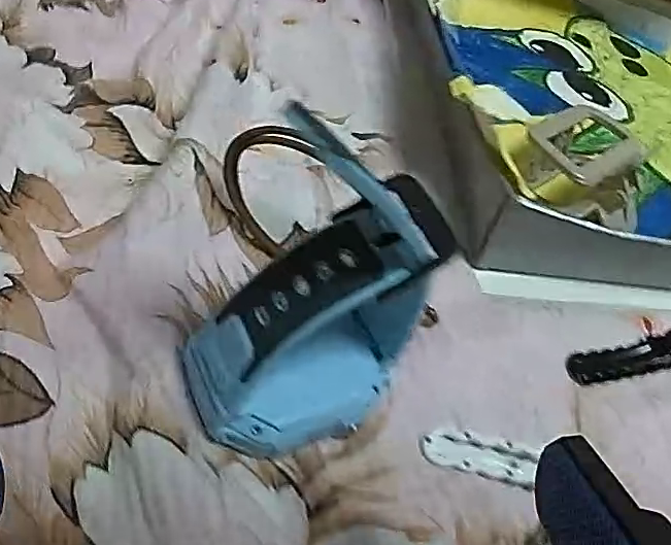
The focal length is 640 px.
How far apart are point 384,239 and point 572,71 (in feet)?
0.90

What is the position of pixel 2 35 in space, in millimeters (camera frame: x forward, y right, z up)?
(251, -153, 112)

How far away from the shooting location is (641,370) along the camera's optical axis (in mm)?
214

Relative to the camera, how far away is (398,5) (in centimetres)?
33.8

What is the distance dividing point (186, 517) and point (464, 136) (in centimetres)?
16.9

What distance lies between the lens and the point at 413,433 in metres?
0.18

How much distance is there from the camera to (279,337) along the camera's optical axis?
0.457 feet

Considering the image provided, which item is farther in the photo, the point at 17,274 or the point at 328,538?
the point at 17,274

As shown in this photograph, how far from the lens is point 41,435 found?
144mm

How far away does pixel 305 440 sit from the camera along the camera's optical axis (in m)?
0.16

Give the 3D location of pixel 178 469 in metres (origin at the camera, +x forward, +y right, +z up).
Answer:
(0.149, -0.038, -0.049)

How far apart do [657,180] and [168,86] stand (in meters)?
0.24

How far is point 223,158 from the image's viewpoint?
228 mm

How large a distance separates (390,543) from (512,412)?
2.39 inches

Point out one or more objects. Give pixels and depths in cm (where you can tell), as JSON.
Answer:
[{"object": "thin metal bangle", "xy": [249, 175]}, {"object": "light blue watch", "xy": [309, 328], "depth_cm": 13.8}, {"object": "white beaded strip", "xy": [481, 455], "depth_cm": 17.6}, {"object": "black clip", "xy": [627, 358], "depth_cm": 21.6}]

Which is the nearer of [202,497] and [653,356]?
[202,497]

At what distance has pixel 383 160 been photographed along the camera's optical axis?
255 mm

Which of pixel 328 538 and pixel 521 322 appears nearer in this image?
pixel 328 538
